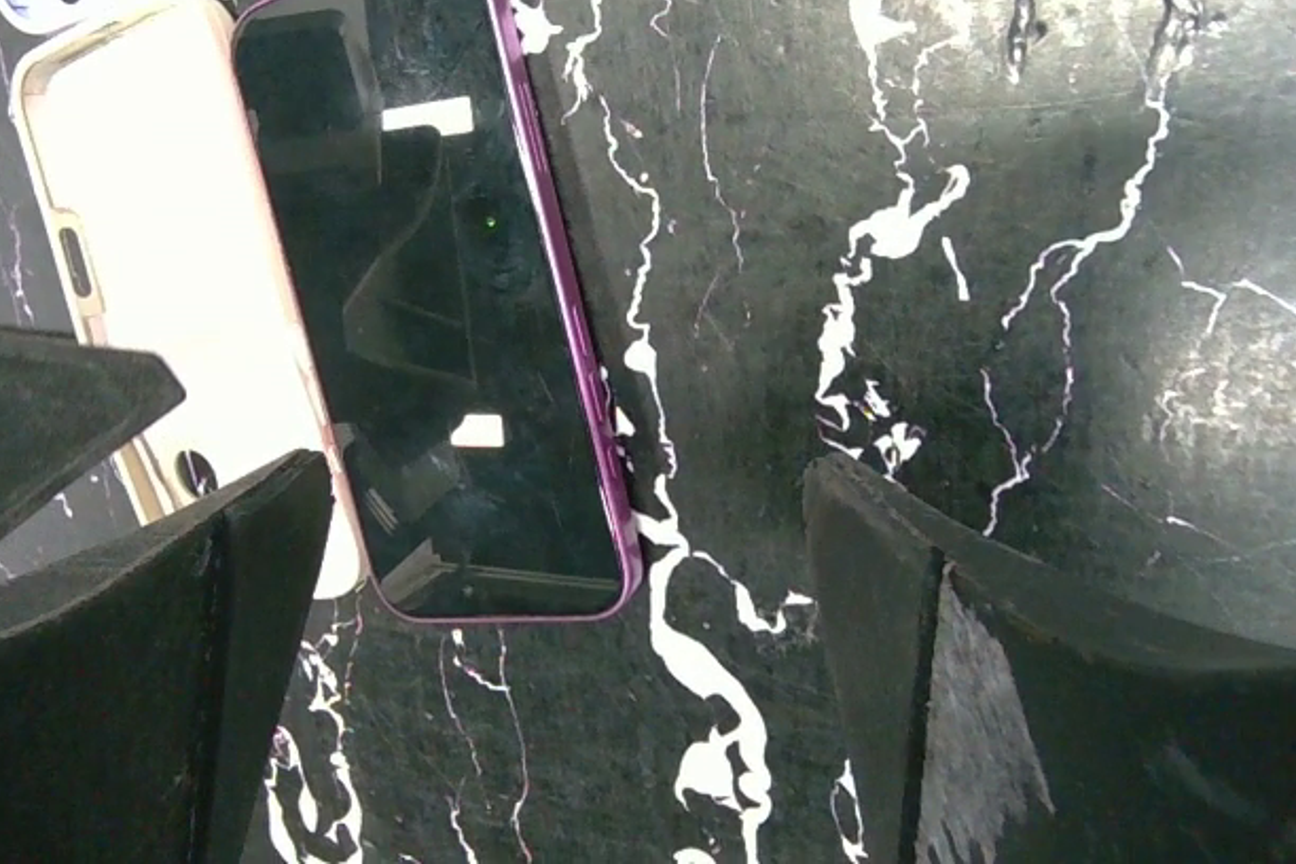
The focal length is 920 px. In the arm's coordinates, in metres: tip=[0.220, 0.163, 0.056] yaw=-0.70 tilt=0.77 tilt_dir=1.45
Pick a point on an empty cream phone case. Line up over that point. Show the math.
Empty cream phone case: at (147, 208)
Going straight down, the gripper lands at: (674, 401)
Error right in the picture ≈ -0.149 m
Error up in the picture ≈ 0.034 m
Picture right, in the arm's axes = (cos(yaw), sin(yaw)) = (cos(-0.70), sin(-0.70)) = (0.765, -0.644)
Picture up, in the arm's axes = (-sin(yaw), cos(yaw)) = (0.644, 0.765)
Move = error right × picture right + error up × picture up = -0.149 × (0.765, -0.644) + 0.034 × (0.644, 0.765) = (-0.092, 0.122) m
Target = tip + move = (0.220, 0.163) + (-0.092, 0.122) = (0.128, 0.285) m
Length of the move = √((-0.092)² + 0.122²) = 0.153 m
Lined up before moving (within 0.02 m)? 0.153 ≥ 0.02, so no
